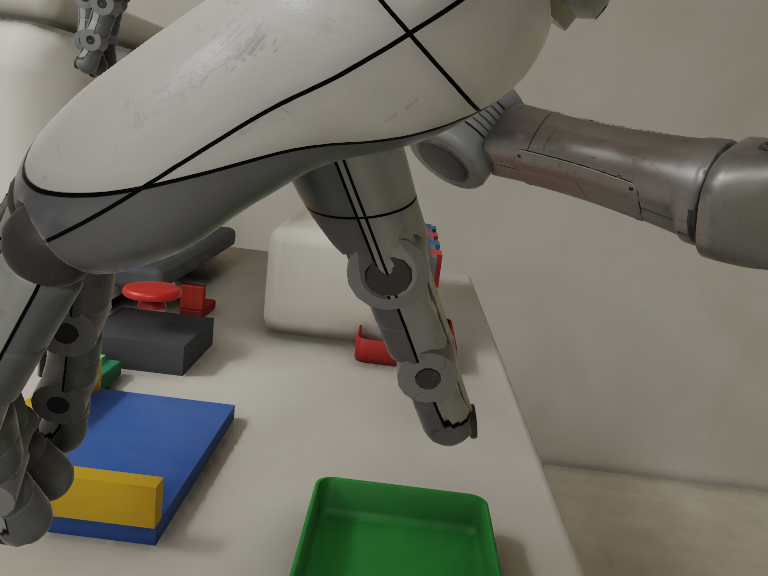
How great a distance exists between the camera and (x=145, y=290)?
2.210 ft

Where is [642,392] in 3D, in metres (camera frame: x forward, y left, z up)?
(2.260, -0.846, -0.342)

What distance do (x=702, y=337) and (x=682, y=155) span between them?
182.9 centimetres

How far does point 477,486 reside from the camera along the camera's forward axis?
512mm

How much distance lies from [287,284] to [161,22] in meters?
1.605

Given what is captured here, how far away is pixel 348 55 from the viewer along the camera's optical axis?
0.363 feet

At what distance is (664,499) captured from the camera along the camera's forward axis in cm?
218.4

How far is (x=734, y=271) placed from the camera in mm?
2160

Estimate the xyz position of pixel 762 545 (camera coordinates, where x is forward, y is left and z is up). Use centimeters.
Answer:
(198.2, -108.7, -73.9)

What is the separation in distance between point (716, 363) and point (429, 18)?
94.05 inches

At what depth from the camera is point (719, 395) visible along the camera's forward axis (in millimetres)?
2251

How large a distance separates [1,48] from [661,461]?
2.261 m

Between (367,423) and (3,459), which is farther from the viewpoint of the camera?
(367,423)

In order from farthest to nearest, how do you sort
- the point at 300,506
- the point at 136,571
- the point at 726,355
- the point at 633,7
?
the point at 726,355 > the point at 633,7 > the point at 300,506 > the point at 136,571

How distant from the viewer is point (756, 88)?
2037 millimetres

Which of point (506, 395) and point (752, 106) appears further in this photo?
point (752, 106)

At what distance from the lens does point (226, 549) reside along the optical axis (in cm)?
40.5

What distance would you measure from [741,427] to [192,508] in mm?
2267

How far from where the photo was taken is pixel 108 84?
0.133 meters

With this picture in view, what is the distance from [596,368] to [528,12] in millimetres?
2258

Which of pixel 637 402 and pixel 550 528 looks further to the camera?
pixel 637 402

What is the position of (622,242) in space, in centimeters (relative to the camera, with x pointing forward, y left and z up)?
(215.4, -74.4, 14.2)

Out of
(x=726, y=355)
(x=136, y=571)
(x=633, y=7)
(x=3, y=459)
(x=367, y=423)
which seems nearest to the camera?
(x=3, y=459)
